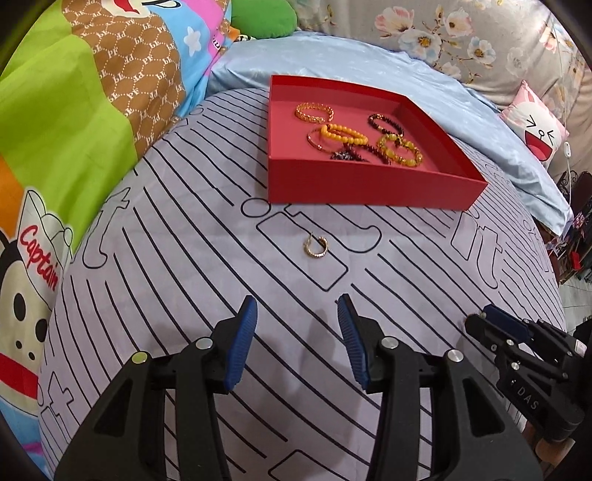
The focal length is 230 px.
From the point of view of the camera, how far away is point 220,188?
198 mm

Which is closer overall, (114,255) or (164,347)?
(164,347)

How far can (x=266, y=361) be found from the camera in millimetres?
126

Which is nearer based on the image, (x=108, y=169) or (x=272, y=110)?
(x=108, y=169)

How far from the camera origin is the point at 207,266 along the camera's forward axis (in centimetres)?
15.6

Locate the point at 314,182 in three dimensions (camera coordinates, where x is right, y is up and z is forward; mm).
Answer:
(15, 46, 175)

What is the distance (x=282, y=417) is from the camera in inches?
4.20

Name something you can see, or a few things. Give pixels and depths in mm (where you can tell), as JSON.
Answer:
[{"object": "shallow red cardboard box", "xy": [370, 185], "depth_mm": 181}, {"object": "small gold hoop earring", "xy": [315, 247]}]

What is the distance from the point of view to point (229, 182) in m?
0.20

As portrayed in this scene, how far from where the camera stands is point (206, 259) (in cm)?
15.9

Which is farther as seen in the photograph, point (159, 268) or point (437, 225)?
point (437, 225)

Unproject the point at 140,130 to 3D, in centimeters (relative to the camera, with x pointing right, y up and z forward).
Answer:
(-19.3, 13.7, 20.9)

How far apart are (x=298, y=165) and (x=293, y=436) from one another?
0.18 m

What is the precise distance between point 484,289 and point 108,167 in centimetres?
41.4

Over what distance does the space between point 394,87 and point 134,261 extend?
1.806 ft

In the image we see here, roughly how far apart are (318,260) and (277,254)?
0.101 feet

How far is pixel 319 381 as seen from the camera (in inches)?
4.80

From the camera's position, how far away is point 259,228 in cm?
17.9
